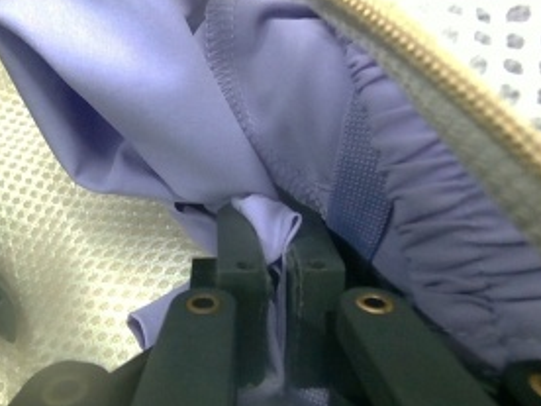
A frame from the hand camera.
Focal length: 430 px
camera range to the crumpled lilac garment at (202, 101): 83 millimetres
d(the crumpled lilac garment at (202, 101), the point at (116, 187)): 27 millimetres
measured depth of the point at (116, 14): 78 millimetres
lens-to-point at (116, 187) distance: 91 millimetres
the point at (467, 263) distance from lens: 68 millimetres
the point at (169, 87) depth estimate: 79 millimetres
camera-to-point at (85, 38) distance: 75 millimetres
